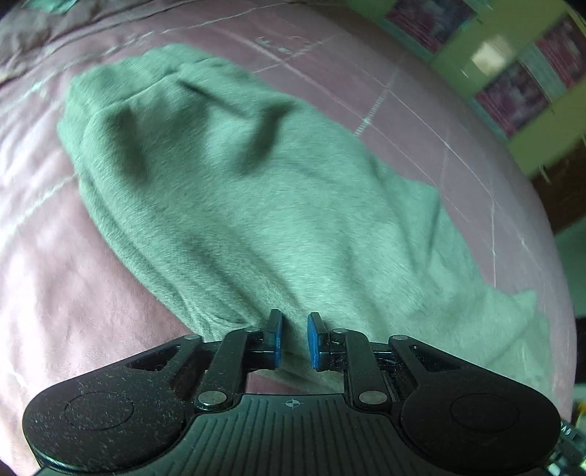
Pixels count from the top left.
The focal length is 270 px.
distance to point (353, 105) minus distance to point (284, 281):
17.5 cm.
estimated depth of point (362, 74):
40.2 cm.
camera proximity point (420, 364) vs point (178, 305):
Point (420, 364).
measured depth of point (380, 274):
19.5 cm.
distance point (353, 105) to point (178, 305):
34.5 cm.
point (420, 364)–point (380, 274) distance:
12.6 cm.
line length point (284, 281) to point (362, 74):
43.5 cm.
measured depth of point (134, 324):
12.6 cm.
